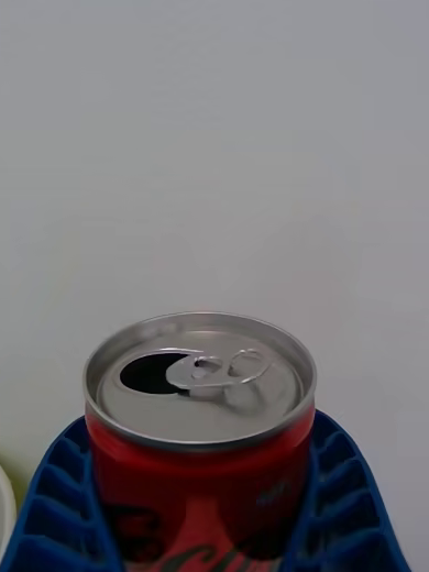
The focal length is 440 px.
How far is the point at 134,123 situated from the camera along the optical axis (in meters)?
0.20

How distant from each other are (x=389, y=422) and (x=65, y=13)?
251mm

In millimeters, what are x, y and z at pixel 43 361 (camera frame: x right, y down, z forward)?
(-101, 44, 253)

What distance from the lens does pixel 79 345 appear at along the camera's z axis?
0.24 metres

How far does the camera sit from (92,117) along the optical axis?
0.20 m

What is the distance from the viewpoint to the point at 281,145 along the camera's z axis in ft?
0.64

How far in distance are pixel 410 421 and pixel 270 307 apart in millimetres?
90

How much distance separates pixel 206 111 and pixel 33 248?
115 millimetres

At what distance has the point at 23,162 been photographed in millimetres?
214

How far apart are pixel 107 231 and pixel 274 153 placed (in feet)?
0.30

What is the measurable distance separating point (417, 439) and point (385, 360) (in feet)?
0.15

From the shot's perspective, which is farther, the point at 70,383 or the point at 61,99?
the point at 70,383

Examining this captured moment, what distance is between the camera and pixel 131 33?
0.19 metres

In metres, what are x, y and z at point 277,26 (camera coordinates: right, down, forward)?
(0.027, -0.111, 0.182)

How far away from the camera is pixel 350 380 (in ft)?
0.71

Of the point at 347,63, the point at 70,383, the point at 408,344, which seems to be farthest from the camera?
the point at 70,383

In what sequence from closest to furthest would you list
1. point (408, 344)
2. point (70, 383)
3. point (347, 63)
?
point (347, 63) < point (408, 344) < point (70, 383)

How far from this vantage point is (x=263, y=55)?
0.605ft

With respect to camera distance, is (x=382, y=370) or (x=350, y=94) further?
(x=382, y=370)

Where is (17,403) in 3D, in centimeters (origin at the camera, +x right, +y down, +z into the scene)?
(-12.6, 7.5, 27.3)

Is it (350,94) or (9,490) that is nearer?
(350,94)

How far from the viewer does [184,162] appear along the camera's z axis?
0.20 metres

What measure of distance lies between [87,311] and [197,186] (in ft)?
0.30
